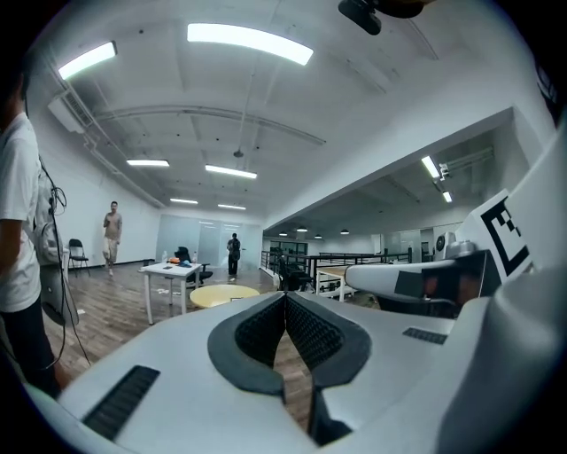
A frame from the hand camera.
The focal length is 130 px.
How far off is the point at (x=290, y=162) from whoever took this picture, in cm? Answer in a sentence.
The point at (x=290, y=162) sits 384.9 cm from the camera.
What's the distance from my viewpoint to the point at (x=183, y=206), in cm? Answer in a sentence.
The camera sees the point at (x=183, y=206) at a depth of 581.0 cm.
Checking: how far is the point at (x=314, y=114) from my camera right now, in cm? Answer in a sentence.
In camera coordinates, the point at (x=314, y=114) has a depth of 203.3 cm.
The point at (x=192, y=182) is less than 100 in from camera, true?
No
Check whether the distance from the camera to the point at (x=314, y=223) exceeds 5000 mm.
Yes
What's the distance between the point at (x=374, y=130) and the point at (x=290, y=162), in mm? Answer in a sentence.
The vector from the point at (x=374, y=130) to the point at (x=290, y=162) has a length of 2689 mm.
